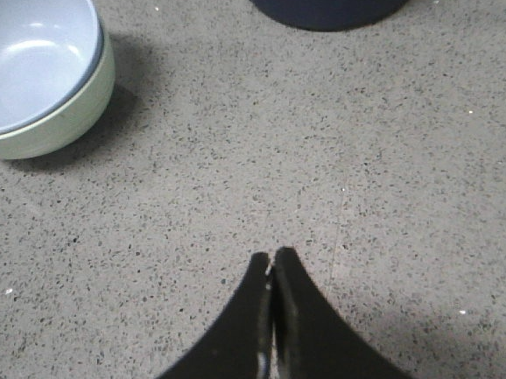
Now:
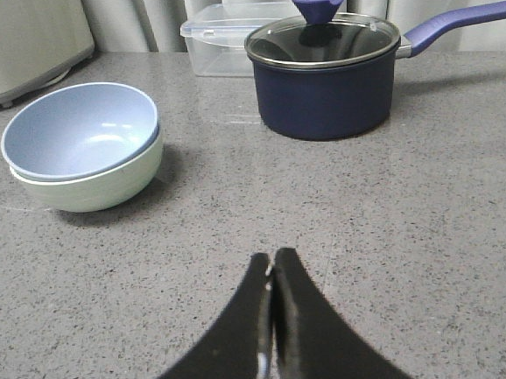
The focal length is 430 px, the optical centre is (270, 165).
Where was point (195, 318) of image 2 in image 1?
[182, 310]
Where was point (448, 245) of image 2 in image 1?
[486, 205]
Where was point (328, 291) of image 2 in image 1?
[338, 274]
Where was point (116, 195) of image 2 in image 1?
[63, 139]
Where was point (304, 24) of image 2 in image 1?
out of view
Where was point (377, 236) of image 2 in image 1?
[398, 191]
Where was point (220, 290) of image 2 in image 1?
[208, 270]
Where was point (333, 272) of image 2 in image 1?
[344, 246]
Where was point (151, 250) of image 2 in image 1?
[119, 210]
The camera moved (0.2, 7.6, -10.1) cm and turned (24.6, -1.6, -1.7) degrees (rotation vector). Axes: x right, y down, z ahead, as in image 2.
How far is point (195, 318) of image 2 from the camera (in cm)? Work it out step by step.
In image 1: (182, 310)
Lens distortion: small
Without the rotation = (182, 310) rotated by (-24.6, 1.6, 1.7) degrees = (162, 563)
Shift in y = 563 − 318 = 245 px
Pixels from centre = 563 − 165 = 398 px
Depth = (focal length × move down − pixels from centre × move ahead) / shift = (430 × 7.6 − 398 × (-10.1)) / 245 = (3268 − (-4019.8)) / 245 = 7287.8 / 245 = 29.7 cm
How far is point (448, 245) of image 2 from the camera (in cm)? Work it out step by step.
In image 1: (486, 205)
Lens distortion: small
Without the rotation = (486, 205) rotated by (-24.6, 1.6, 1.7) degrees = (532, 423)
Shift in y = 423 − 245 = 178 px
Pixels from centre = 423 − 165 = 258 px
Depth = (focal length × move down − pixels from centre × move ahead) / shift = (430 × 7.6 − 258 × (-10.1)) / 178 = (3268 − (-2605.8)) / 178 = 5873.8 / 178 = 33.0 cm
